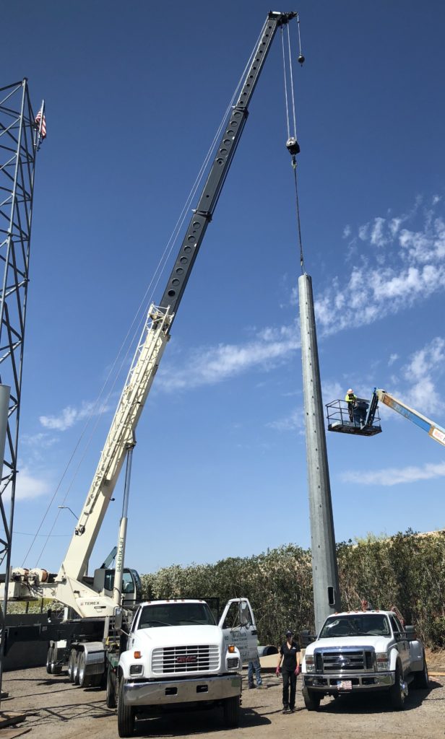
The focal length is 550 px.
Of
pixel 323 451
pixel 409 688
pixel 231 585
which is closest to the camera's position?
pixel 409 688

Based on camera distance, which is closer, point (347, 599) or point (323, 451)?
point (323, 451)

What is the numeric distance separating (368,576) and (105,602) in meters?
10.9

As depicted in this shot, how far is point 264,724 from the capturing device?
9609 millimetres

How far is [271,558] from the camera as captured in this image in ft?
87.1

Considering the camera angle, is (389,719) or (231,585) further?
(231,585)

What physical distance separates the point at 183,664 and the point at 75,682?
9.10m

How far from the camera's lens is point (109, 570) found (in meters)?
18.9

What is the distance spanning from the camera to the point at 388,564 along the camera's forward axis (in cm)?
2197

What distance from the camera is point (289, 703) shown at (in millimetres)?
10875

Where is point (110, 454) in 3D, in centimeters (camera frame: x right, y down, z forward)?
(-393, 297, 1912)

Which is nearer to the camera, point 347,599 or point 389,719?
point 389,719

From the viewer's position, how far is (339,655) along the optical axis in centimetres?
1038

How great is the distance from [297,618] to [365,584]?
405cm

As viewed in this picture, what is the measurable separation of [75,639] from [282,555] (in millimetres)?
12455

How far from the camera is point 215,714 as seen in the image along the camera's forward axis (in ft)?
35.8

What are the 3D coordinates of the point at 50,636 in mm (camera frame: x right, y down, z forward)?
(-5901, 9206, 18812)

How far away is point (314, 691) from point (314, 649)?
2.33 feet

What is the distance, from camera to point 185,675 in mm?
9078

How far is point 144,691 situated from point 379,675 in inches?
170

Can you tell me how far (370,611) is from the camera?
12.0 meters

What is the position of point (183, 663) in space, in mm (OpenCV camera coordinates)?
(-658, 4920, 9141)

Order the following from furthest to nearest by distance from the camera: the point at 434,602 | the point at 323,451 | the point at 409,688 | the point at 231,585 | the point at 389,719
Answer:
the point at 231,585, the point at 434,602, the point at 323,451, the point at 409,688, the point at 389,719
